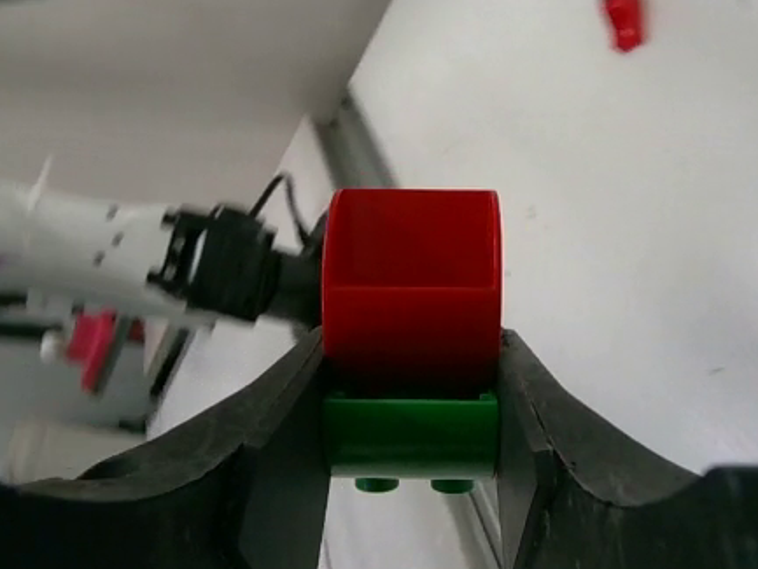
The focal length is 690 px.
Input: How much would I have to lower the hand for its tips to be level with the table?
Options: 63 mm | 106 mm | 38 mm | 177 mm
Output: 177 mm
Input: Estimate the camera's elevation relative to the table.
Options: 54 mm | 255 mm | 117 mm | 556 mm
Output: 255 mm
